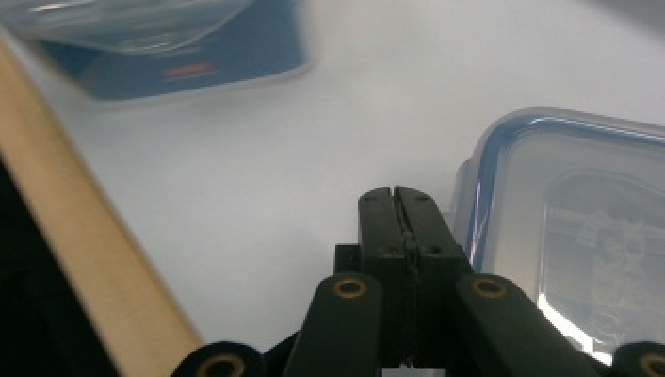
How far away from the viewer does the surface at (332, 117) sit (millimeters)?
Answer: 181 millimeters.
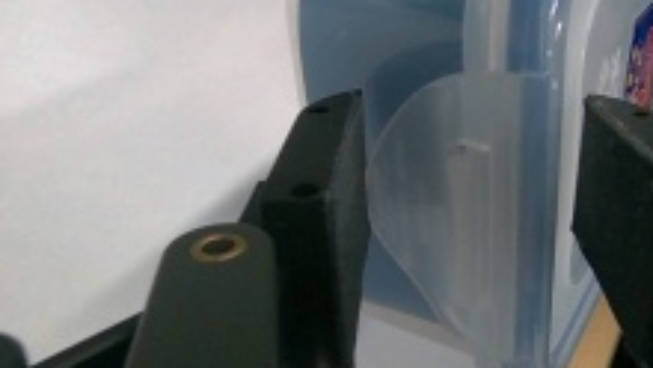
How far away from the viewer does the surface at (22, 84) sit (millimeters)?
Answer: 152 millimeters.
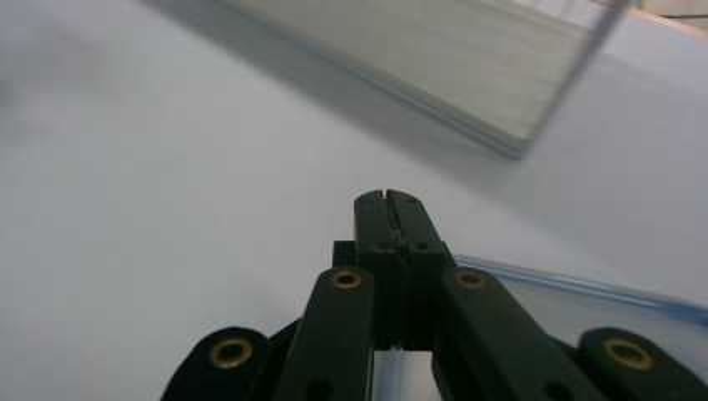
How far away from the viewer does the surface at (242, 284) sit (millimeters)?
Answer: 186 millimeters.
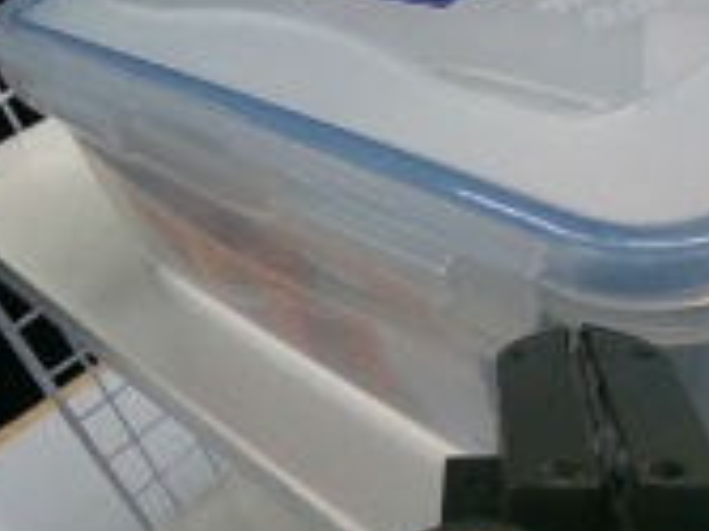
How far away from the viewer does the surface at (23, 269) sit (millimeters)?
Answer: 271 millimeters.
